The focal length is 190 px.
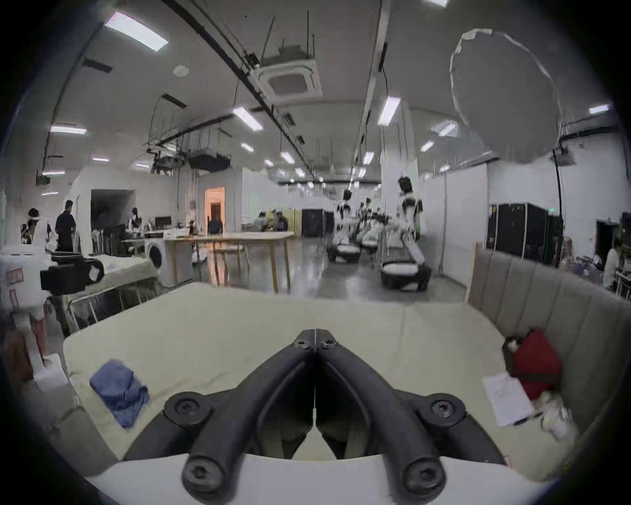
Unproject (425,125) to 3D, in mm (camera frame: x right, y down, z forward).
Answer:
(4390, -5096, 5451)

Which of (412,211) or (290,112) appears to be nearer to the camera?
(412,211)

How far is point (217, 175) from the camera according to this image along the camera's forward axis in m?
6.754

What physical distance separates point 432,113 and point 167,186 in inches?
422.33

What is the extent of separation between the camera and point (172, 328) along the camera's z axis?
2.157 ft

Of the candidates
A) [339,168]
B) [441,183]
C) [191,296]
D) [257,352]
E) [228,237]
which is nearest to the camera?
[257,352]

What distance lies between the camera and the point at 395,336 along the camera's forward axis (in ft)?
2.266

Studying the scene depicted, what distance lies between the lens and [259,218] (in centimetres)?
661.7

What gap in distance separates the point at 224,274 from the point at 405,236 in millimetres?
3043

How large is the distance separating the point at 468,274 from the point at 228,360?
3013 millimetres

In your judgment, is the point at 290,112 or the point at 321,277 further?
the point at 290,112

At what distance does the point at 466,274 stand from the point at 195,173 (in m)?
9.467

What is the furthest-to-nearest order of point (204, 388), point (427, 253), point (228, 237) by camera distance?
point (427, 253), point (228, 237), point (204, 388)

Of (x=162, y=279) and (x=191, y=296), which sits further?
(x=162, y=279)

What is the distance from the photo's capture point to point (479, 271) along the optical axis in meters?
0.792

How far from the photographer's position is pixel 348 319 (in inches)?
34.27

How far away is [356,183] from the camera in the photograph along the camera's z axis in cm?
845.4

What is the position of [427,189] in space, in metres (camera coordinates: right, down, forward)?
(2.299, -1.304, 3.250)

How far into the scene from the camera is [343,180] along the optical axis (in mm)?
8632

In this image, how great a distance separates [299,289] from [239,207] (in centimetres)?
554.3

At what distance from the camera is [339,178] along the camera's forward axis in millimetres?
8658

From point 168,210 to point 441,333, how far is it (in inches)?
345.58

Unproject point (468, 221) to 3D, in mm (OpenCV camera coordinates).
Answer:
(2259, -457, 2127)
